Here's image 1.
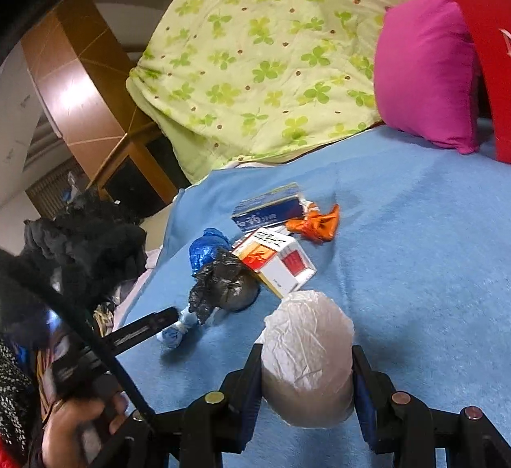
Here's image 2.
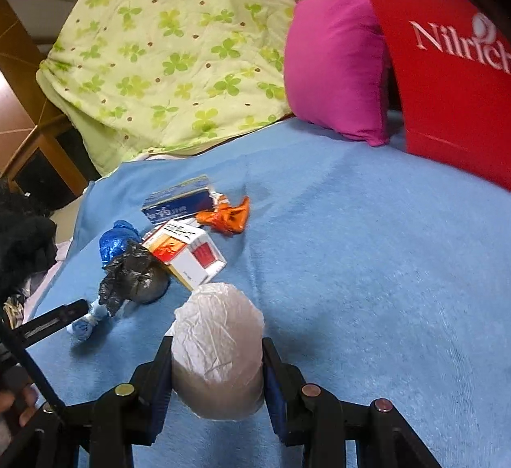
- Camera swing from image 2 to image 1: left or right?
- left
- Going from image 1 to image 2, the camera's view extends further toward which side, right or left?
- right
